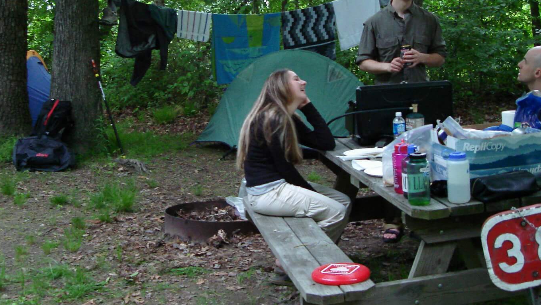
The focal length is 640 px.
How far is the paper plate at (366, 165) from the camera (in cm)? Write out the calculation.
Endpoints: (351, 165), (382, 164)
True size ≈ 15.9 cm
Size in the image = √((382 - 351)² + (165 - 164)²) = 31 px
Depth = focal length × true size / size in the image = 640 × 15.9 / 31 = 328.3 cm
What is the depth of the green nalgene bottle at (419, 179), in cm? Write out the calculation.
Endpoints: (417, 152), (419, 206)
True size ≈ 22.1 cm
Size in the image = √((419 - 417)² + (206 - 152)²) = 54 px
Depth = focal length × true size / size in the image = 640 × 22.1 / 54 = 261.9 cm
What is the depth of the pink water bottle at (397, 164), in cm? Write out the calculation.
Endpoints: (402, 141), (395, 192)
True size ≈ 22.8 cm
Size in the image = √((402 - 395)² + (192 - 141)²) = 51 px
Depth = focal length × true size / size in the image = 640 × 22.8 / 51 = 286.1 cm
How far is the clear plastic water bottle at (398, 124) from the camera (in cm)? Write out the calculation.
Endpoints: (398, 111), (397, 136)
True size ≈ 14.0 cm
Size in the image = √((398 - 397)² + (136 - 111)²) = 25 px
Depth = focal length × true size / size in the image = 640 × 14.0 / 25 = 358.4 cm
